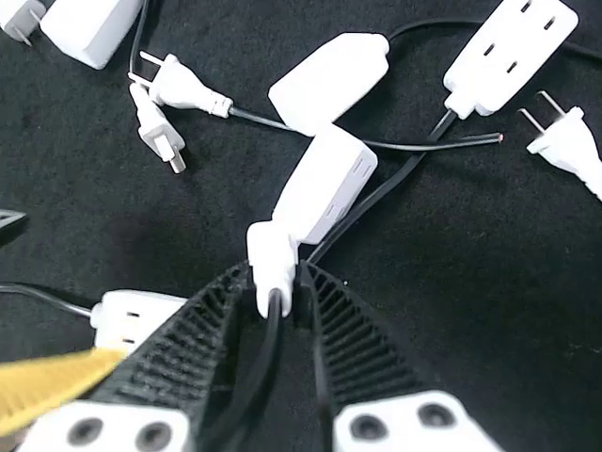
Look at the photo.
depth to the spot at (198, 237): 0.21 m
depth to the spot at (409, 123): 0.20 m
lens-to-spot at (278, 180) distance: 0.21 m
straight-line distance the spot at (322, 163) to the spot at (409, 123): 0.05 m
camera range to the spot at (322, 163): 0.17 m
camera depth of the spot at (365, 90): 0.19 m
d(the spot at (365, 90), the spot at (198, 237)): 0.10 m
